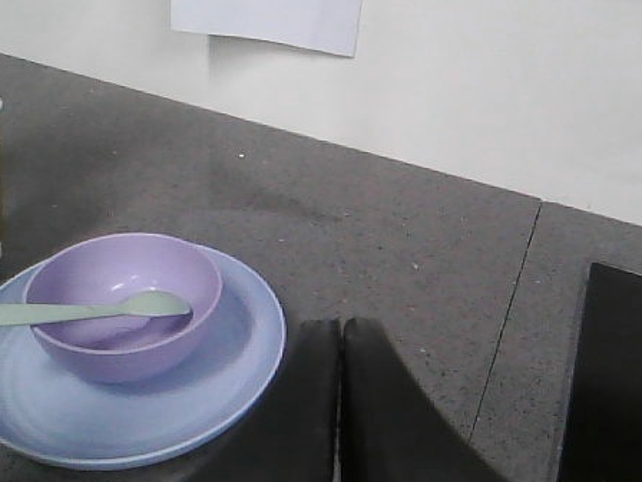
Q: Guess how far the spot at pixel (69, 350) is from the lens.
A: About 453 mm.
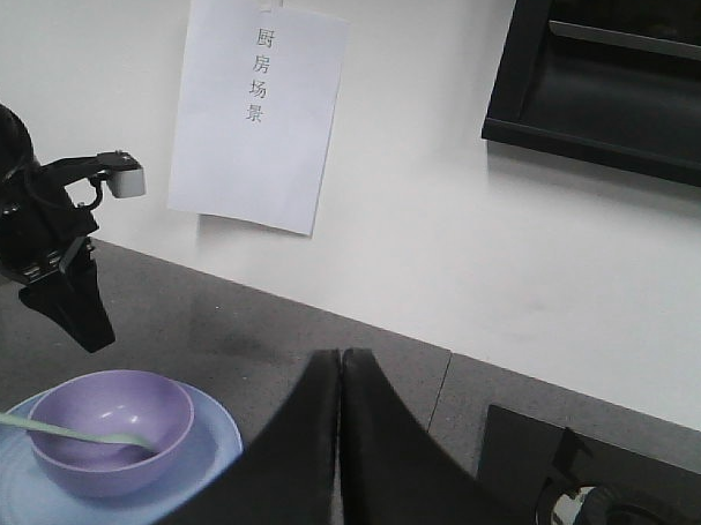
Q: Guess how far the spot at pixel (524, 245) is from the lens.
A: About 720 mm.
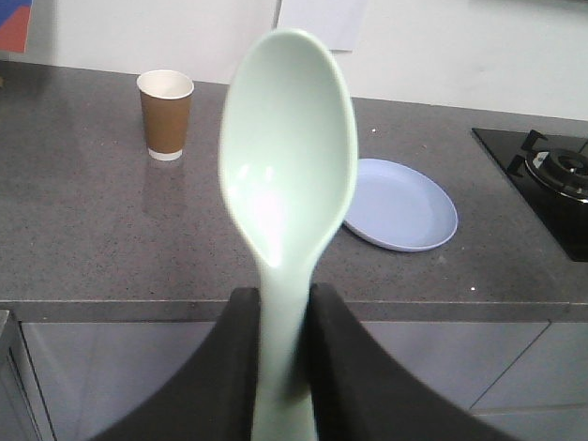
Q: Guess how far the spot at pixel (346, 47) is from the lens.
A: About 997 mm.
